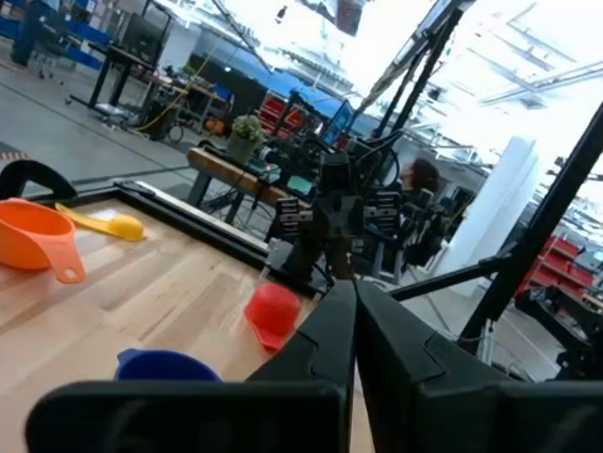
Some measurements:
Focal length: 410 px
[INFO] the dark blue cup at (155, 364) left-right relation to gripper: left
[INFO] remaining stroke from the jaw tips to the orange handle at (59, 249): 283 mm
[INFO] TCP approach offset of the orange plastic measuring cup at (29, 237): 278 mm
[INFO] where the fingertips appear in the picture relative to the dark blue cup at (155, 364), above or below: above
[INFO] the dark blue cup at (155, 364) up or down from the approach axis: down
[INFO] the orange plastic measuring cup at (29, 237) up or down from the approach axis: down
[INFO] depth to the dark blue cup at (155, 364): 322 mm
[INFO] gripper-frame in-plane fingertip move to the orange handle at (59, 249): left 277 mm, down 104 mm
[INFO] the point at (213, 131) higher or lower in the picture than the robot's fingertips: higher
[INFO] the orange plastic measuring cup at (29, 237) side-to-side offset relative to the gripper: left 302 mm
